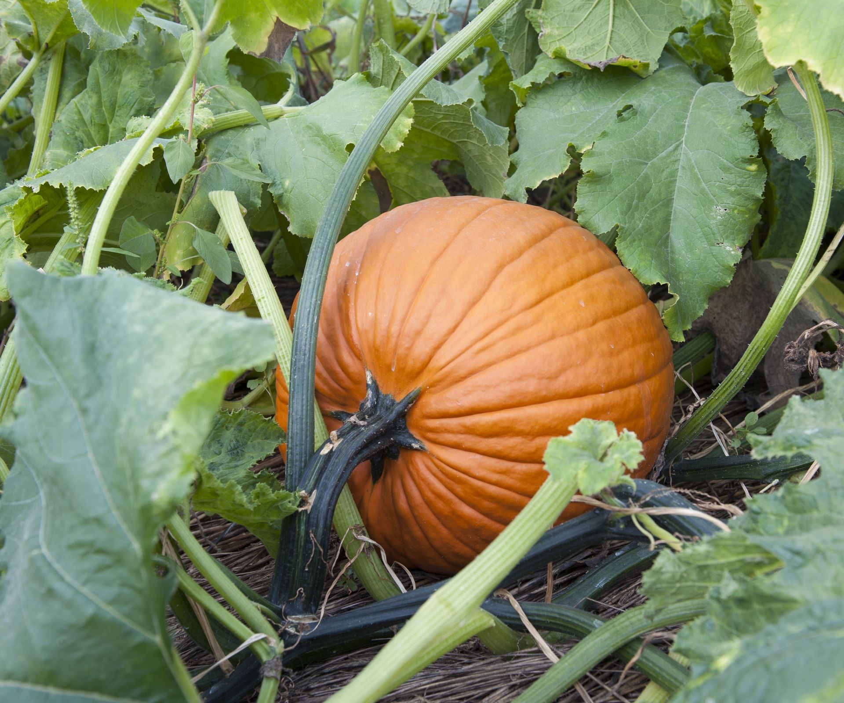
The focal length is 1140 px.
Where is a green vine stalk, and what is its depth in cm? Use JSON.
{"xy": [284, 353], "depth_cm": 89.4}
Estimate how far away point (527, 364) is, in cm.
87.4
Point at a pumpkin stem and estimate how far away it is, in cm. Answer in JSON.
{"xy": [327, 489], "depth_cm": 83.7}
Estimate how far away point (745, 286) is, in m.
1.132
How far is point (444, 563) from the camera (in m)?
0.951
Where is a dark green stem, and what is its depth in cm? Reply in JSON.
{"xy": [790, 280], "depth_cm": 90.3}
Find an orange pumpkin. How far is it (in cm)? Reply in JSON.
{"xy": [482, 362], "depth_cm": 87.7}
